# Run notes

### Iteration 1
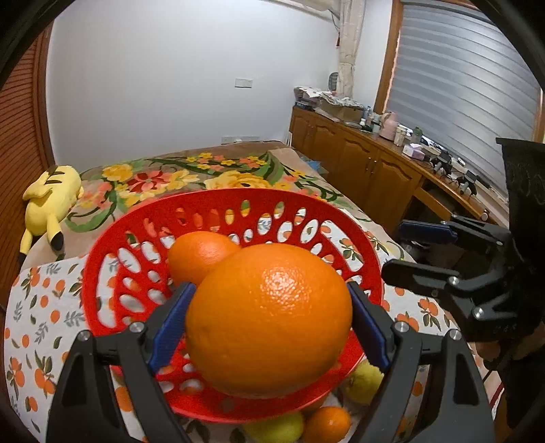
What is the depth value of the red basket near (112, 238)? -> ~14.8 centimetres
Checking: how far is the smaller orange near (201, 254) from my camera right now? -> ~17.9 centimetres
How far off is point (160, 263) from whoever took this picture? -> ~20.2 centimetres

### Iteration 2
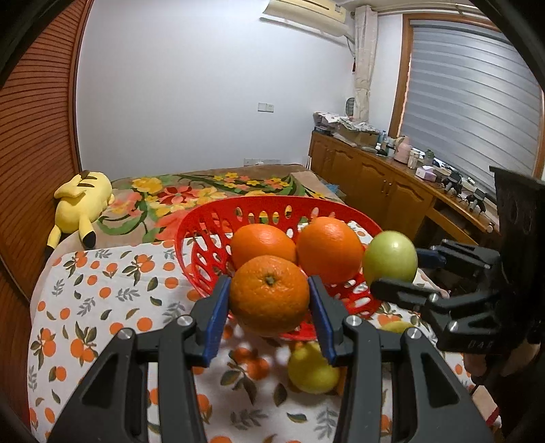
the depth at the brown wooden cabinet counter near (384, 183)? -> ~142.1 centimetres
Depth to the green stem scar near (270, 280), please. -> ~10.0 centimetres
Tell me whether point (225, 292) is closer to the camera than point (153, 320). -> Yes
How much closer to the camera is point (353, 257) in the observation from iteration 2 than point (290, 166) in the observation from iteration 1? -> 99.8 centimetres

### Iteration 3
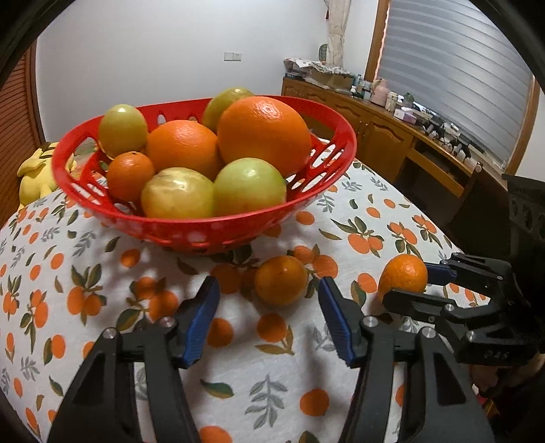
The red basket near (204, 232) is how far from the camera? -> ~8.5 centimetres
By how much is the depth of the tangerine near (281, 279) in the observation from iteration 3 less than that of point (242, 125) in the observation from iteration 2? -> 178.8 centimetres
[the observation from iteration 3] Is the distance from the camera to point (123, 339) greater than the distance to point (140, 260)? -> No
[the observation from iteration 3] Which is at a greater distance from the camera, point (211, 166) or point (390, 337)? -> Point (211, 166)
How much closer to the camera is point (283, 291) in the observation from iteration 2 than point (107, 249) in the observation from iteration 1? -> 4.2 centimetres
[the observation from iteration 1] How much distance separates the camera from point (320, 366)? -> ~7.0 centimetres
